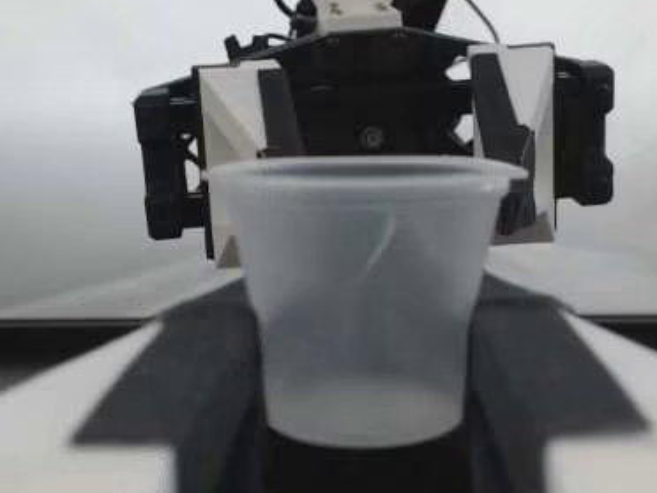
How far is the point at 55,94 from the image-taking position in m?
0.903

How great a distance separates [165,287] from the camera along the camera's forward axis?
0.960 m

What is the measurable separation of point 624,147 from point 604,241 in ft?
0.257

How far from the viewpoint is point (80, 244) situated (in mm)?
943

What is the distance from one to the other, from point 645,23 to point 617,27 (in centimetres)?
2.1

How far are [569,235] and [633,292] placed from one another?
71 millimetres

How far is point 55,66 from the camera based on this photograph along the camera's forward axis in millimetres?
896

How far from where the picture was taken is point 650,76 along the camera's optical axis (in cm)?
85.6

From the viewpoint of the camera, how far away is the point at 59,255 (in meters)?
0.945

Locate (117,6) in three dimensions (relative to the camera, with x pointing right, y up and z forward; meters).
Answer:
(-0.164, 0.187, 0.884)

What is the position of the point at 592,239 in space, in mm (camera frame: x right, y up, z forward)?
(213, 6, 903)

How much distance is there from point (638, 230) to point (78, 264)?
46.0 centimetres

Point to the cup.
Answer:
(366, 269)

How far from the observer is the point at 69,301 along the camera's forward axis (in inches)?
37.68

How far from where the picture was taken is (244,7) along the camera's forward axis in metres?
0.888
